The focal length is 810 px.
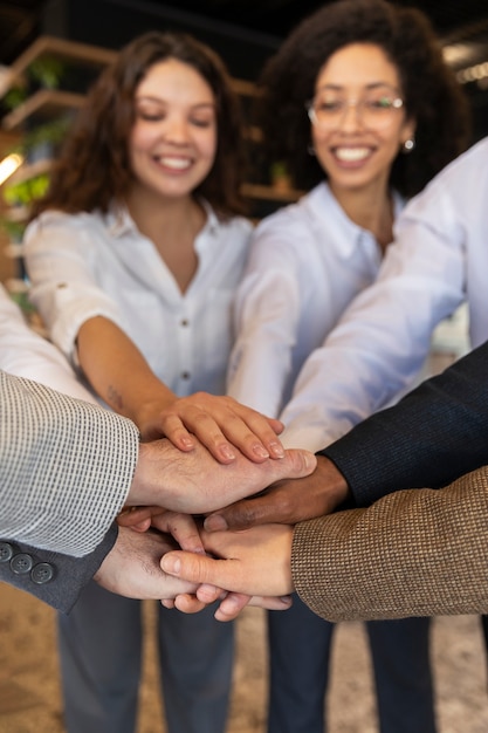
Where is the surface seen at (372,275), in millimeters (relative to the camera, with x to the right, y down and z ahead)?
(303, -213, 1903)

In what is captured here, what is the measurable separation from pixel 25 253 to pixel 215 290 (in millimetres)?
441

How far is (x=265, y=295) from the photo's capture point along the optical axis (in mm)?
1720

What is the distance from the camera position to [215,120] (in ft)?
6.41

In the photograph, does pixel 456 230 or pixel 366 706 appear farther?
pixel 366 706

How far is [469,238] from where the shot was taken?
1487 millimetres

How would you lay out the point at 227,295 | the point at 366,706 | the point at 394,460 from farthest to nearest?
the point at 366,706 → the point at 227,295 → the point at 394,460

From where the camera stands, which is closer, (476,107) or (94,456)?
(94,456)

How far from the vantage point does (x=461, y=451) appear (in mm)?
1160

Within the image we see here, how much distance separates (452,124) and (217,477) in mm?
1440

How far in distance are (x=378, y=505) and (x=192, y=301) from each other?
90cm

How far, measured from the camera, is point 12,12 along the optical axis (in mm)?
7164

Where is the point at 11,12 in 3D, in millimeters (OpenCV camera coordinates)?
(-2063, -3135, 7164)

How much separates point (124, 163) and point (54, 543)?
110 cm

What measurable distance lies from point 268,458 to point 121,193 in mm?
930

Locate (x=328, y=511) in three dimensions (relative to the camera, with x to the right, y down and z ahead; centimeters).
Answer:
(12, 21, 115)

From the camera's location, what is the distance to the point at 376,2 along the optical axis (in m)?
2.00

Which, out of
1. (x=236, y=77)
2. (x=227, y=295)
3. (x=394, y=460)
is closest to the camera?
(x=394, y=460)

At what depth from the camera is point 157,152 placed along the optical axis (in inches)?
71.4

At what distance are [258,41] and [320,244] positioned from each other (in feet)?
18.9

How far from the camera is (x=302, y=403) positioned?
1.43 meters

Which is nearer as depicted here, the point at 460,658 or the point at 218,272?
the point at 218,272

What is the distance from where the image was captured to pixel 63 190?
74.5 inches
